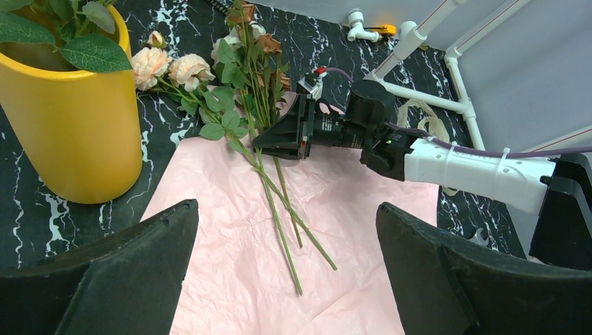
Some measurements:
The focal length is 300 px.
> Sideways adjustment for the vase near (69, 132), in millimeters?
182 millimetres left, more or less.
